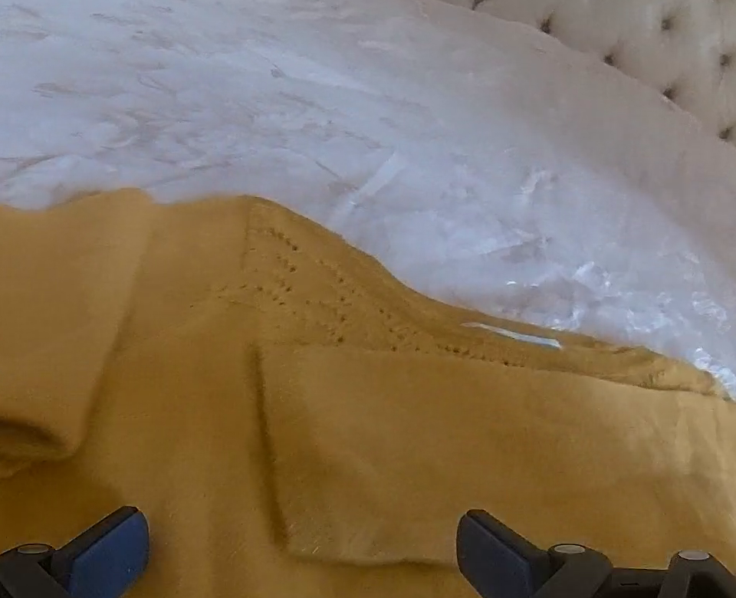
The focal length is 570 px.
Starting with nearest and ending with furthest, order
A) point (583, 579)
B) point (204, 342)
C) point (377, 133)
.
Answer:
point (583, 579) < point (204, 342) < point (377, 133)

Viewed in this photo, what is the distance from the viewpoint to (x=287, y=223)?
24.1 cm

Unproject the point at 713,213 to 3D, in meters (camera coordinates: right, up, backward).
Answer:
(0.499, 0.142, -0.704)

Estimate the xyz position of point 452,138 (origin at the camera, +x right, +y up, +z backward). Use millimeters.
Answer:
(75, 141, -479)

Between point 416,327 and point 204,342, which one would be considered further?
point 416,327

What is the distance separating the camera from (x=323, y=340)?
193 millimetres

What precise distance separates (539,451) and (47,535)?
16.1 centimetres

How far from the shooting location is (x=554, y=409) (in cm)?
21.3

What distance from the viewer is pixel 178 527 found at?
4.78 inches

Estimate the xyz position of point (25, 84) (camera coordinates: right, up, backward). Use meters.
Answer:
(-0.203, 0.142, -0.285)

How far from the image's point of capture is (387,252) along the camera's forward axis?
26.6 cm

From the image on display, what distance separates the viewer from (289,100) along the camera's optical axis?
393mm

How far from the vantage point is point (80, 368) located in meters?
0.142

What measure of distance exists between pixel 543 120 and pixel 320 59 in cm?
31.4

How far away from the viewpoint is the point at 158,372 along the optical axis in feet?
0.511

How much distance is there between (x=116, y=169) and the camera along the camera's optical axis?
239 millimetres

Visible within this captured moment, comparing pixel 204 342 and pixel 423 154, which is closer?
pixel 204 342

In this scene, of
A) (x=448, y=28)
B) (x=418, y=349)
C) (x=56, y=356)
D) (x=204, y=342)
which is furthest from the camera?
(x=448, y=28)

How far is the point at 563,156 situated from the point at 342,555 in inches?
22.32

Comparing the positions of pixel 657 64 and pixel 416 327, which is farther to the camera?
pixel 657 64

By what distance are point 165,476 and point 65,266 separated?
8.6cm

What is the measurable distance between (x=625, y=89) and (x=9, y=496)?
3.631 ft

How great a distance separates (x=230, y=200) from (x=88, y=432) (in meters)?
0.135
